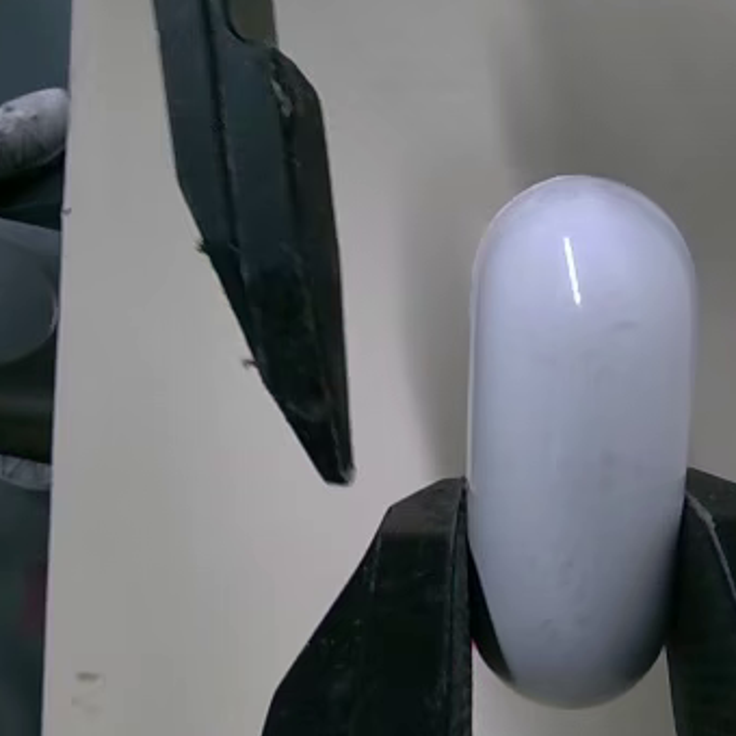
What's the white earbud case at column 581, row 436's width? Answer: roughly 20mm
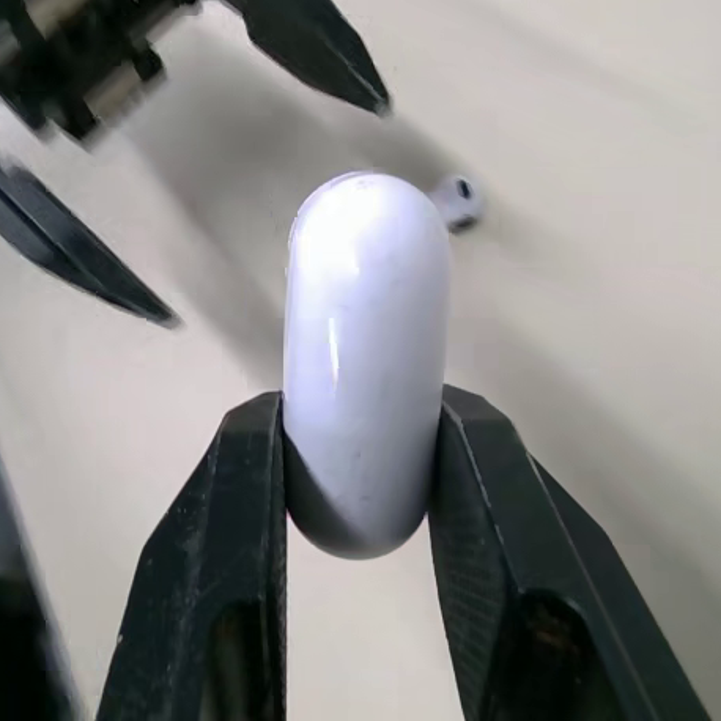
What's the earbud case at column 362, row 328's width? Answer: roughly 20mm
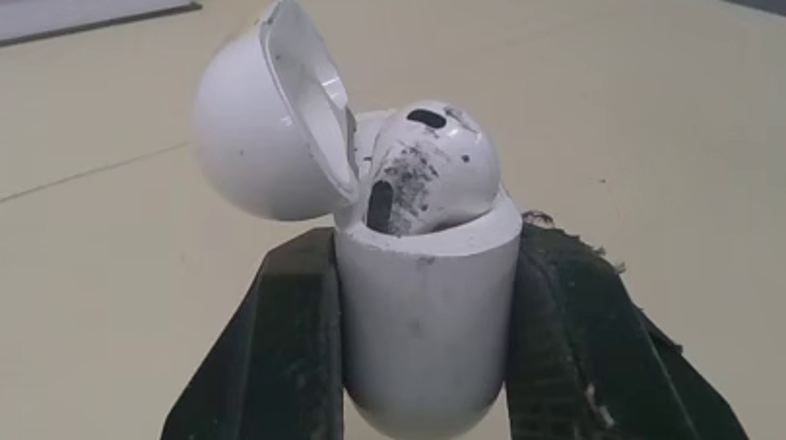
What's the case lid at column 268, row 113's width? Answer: roughly 16mm
